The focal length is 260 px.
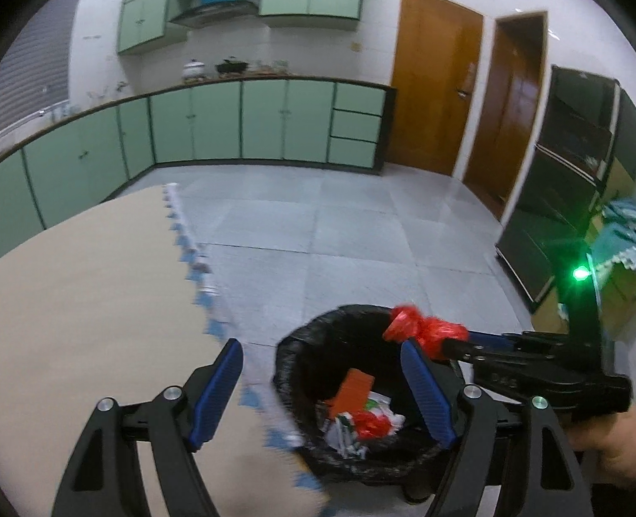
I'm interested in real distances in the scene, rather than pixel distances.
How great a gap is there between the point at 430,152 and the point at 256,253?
213.4 centimetres

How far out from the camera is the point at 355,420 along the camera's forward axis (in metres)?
0.452

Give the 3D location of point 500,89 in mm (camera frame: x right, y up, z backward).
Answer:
(1743, 1672, -1571)

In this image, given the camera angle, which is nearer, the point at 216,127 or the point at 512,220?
the point at 512,220

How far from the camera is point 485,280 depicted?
1.073 meters

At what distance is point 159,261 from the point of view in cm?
25.7

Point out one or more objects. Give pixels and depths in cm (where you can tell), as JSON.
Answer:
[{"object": "red bag", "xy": [422, 329], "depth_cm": 23.1}, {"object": "beige-covered table", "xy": [84, 306]}]

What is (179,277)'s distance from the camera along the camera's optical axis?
24.0 cm

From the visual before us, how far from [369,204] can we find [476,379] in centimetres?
150.7

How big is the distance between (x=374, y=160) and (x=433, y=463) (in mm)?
1993

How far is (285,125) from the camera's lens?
177.5cm

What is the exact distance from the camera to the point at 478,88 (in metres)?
1.720

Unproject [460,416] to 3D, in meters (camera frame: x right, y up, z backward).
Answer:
(0.046, -0.050, -0.061)

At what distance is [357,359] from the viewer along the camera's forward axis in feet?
1.747

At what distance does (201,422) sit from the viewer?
6.4cm

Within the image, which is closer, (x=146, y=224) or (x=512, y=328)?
(x=146, y=224)

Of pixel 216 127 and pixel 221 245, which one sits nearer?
pixel 221 245

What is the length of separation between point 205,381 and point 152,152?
2.560 m
